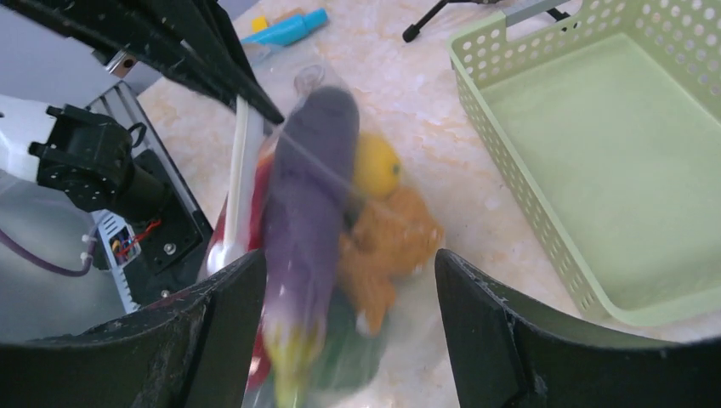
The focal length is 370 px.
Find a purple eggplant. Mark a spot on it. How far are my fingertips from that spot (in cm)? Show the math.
Where the fingertips would meet: at (350, 257), depth ≈ 14.9 cm
Purple eggplant: at (311, 176), depth ≈ 19.2 cm
Forward = object depth - fingertip depth = 19.2 - 14.9 = 4.3 cm
Right of the fingertips ≈ -2.2 cm
Down from the fingertips ≈ -3.6 cm
Distance = sqrt(forward^2 + right^2 + down^2) = sqrt(4.3^2 + (-2.2)^2 + (-3.6)^2) = 6.0 cm
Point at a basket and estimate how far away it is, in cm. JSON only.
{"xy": [592, 98], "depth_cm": 37.7}
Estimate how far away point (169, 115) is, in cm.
56.6
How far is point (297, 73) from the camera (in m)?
0.524
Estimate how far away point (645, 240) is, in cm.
30.7
